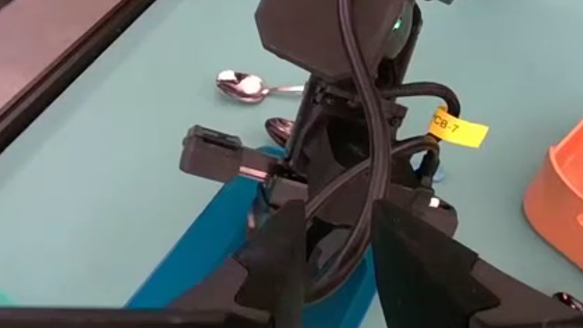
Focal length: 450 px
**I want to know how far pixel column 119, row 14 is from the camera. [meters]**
0.499 meters

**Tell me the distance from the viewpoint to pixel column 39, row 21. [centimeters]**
188.2 centimeters

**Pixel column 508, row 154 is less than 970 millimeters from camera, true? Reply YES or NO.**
YES

